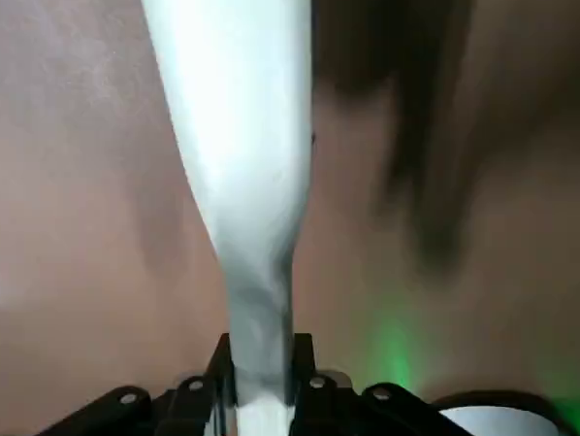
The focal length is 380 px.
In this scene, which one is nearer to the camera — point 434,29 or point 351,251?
point 434,29

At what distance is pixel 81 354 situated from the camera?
1.168ft

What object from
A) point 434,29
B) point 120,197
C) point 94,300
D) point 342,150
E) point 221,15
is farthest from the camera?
point 94,300

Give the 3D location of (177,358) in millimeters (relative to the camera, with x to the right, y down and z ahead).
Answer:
(-104, 130, 344)

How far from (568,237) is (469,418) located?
197 millimetres

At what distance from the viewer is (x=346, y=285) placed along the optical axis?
0.262 m

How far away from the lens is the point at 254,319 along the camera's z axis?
4.69 inches

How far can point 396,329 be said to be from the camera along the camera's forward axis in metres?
0.287

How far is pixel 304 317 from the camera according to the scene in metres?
0.289

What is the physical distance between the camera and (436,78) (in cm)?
17.0

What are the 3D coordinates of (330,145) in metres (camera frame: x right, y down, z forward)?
(0.021, -0.038, 0.196)

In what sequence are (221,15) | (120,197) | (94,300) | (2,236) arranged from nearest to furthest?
(221,15), (120,197), (2,236), (94,300)

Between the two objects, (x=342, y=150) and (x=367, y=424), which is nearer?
(x=367, y=424)

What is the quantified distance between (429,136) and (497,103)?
3.3 cm

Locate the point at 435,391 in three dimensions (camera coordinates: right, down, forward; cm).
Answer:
(13.2, 15.7, 33.8)

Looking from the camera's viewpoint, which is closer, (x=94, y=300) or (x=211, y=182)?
(x=211, y=182)

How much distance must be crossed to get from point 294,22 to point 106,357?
14.56 inches

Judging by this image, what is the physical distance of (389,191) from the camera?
21.1 cm

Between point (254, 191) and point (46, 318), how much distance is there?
0.318 m

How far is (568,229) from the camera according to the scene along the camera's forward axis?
21.5cm

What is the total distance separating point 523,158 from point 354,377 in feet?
0.765

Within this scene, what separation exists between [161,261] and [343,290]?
130mm

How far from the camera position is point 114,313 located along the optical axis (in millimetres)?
309
